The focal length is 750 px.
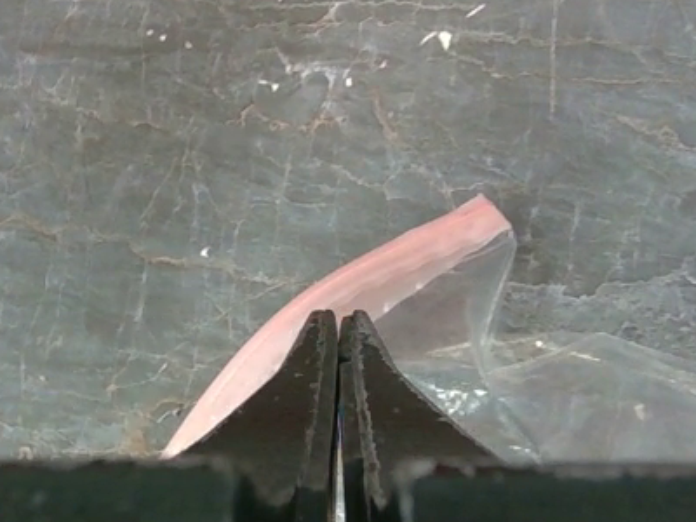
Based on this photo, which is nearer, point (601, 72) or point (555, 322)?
point (555, 322)

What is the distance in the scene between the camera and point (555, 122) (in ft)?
0.928

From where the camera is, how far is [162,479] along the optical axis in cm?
3.4

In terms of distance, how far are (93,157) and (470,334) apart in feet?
0.580

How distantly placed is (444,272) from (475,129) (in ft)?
0.234

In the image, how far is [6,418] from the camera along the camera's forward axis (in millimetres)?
298

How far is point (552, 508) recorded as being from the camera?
0.033 metres

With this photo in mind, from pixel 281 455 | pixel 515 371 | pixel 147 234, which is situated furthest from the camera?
pixel 147 234

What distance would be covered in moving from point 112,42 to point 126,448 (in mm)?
177

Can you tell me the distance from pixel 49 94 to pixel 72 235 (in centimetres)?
7.0

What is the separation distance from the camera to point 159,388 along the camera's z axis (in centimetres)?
28.8

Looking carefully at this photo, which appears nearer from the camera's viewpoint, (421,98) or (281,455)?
(281,455)

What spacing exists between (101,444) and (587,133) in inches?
8.55

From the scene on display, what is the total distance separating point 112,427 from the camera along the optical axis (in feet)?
0.943

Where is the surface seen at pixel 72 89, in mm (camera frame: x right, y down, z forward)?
(-123, -77, 332)

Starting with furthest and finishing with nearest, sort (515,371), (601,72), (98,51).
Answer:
(98,51), (601,72), (515,371)

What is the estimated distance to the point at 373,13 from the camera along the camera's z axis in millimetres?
311

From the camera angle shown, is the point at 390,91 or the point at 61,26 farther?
the point at 61,26

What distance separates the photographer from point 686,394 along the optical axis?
249mm

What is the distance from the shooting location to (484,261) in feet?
0.835

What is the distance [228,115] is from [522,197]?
0.410 ft

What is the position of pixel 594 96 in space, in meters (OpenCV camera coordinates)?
(0.093, -0.062, 0.282)

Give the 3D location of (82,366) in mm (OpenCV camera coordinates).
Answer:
(-104, 41, 297)
